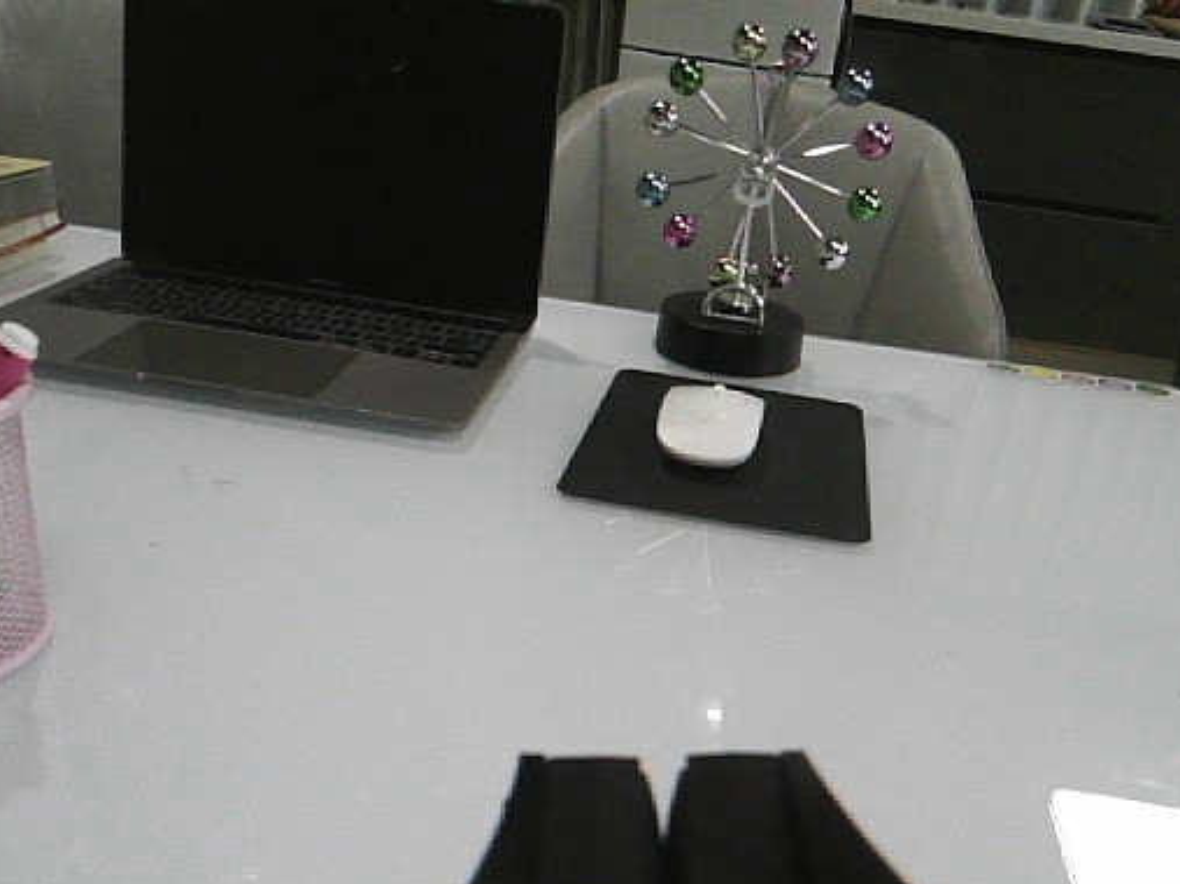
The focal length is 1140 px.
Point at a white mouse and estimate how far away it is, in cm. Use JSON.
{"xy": [706, 424], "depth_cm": 64.0}
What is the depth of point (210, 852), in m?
0.35
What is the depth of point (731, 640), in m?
0.48
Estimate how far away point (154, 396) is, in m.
0.63
